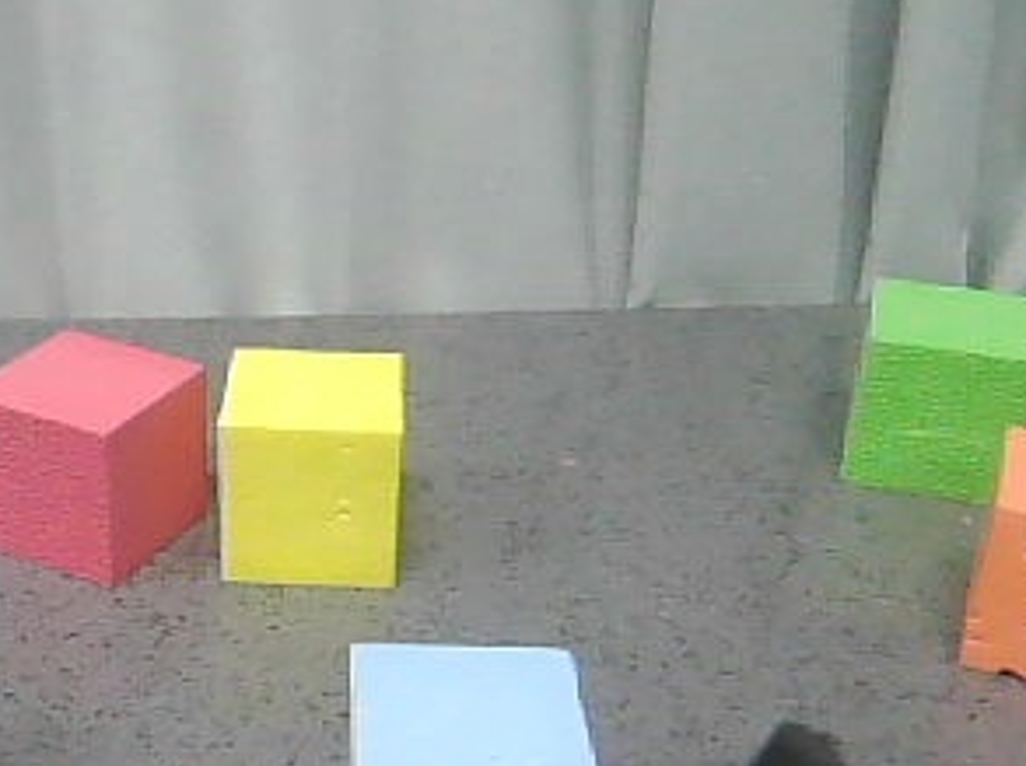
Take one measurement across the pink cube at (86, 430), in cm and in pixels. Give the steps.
Actual span ≈ 9.1 cm
Endpoints: (83, 333), (91, 578)
Span in pixels = √((91 - 83)² + (578 - 333)²) = 245 px
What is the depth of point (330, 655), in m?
0.556
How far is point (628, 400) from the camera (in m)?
0.715
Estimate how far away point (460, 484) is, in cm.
65.3
